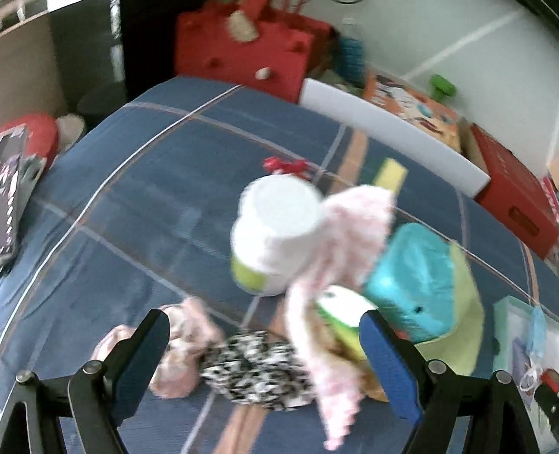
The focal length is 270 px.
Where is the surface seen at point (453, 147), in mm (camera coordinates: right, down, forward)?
(364, -170, 451)

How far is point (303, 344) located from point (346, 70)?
656mm

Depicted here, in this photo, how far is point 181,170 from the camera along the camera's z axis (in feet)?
0.91

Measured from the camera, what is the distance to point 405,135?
0.42 m

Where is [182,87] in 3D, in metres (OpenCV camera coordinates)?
(-0.166, -0.251, 0.401)

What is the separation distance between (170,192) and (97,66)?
2.030 feet

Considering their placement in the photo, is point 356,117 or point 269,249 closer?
point 269,249

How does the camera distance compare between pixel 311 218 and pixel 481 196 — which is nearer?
pixel 311 218

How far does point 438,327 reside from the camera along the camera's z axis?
0.15m

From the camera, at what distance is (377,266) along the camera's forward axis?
0.19 m

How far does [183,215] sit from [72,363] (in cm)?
17.7

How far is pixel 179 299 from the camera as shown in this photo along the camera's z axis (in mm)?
206

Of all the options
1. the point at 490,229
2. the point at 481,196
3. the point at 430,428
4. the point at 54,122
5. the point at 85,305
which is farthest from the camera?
the point at 481,196

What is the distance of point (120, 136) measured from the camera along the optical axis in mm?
293

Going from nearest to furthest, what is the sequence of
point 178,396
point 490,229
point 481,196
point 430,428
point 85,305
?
1. point 430,428
2. point 178,396
3. point 85,305
4. point 490,229
5. point 481,196

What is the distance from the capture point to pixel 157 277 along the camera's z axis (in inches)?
8.37

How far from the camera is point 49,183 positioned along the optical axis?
234mm

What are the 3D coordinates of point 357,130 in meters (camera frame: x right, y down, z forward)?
(0.134, -0.165, 0.419)

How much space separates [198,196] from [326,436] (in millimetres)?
256

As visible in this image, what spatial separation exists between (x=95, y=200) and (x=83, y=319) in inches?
5.03

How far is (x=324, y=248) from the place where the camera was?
19.9cm

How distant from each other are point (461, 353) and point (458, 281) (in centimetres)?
9.4

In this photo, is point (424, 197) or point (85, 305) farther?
point (424, 197)
